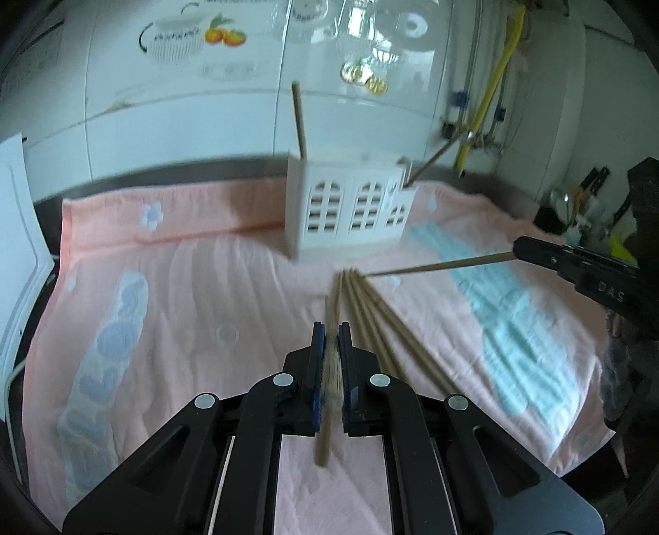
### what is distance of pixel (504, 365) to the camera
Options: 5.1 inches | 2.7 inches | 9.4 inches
9.4 inches

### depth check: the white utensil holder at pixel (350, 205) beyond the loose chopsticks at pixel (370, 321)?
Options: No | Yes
Yes

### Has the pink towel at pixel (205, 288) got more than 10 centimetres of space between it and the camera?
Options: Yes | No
Yes

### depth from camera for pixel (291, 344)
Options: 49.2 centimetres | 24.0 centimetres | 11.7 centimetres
24.0 centimetres

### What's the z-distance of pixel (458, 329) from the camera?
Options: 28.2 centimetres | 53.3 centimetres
28.2 centimetres

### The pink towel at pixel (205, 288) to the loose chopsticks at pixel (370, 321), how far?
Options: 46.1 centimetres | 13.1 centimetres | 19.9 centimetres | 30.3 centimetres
19.9 centimetres

